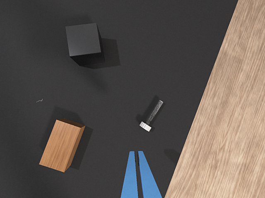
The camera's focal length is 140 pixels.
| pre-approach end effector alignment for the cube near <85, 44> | left 7.0 centimetres, up 12.7 centimetres |
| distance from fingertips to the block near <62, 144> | 12.5 centimetres |
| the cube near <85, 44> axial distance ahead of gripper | 7.6 centimetres |
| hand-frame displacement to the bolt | right 2.9 centimetres, up 1.1 centimetres, forward 8.5 centimetres |
